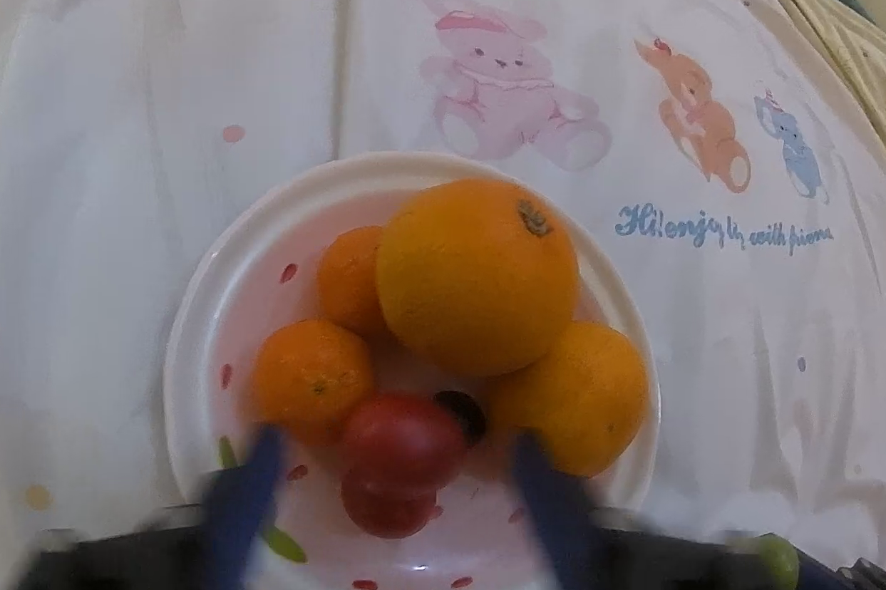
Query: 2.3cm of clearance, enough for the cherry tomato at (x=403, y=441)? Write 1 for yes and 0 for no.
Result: 0
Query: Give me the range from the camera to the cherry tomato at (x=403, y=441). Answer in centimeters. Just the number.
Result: 11.6
